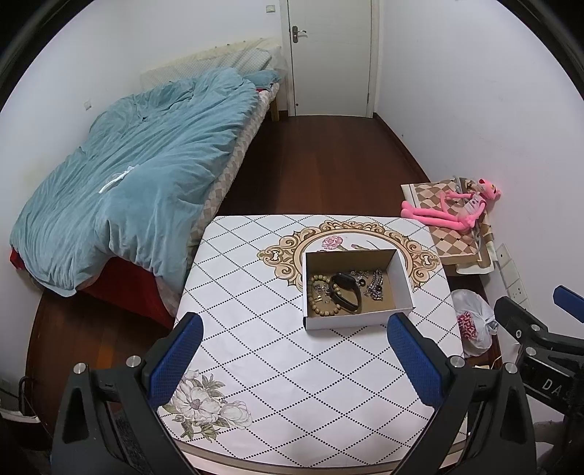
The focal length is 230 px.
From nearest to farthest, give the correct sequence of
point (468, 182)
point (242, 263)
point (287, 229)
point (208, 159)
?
point (242, 263) → point (287, 229) → point (208, 159) → point (468, 182)

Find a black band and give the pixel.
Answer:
[347, 292]

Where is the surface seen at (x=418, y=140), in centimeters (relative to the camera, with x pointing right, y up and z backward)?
(88.8, 76.9, -129.1)

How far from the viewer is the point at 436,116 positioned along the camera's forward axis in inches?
38.27

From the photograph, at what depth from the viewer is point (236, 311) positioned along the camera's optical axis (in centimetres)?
39.9

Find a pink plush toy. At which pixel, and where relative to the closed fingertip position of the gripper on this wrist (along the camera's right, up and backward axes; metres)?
(460, 208), offset (0.767, 0.220, -0.684)

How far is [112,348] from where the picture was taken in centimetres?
72.7

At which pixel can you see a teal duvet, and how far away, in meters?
(127, 182), 0.401 meters

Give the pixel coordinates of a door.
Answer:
[328,54]

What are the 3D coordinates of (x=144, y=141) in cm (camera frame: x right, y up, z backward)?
(-65.6, 46.9, -73.9)

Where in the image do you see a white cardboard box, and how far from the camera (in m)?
(350, 322), 0.340 m

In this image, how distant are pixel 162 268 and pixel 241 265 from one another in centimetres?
17.0

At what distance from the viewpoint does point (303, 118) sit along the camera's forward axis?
2.105 metres

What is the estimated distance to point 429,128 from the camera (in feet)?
3.588

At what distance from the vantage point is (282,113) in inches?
83.41

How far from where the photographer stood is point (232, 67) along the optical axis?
60.23 inches

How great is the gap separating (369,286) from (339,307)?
2.96 inches

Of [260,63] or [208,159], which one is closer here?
[208,159]

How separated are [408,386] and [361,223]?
1.229 ft

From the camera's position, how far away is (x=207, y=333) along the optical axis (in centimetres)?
37.3

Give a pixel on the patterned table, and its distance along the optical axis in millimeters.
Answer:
(263, 350), 353 millimeters

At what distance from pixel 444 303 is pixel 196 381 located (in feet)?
1.635

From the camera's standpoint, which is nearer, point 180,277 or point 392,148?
point 180,277
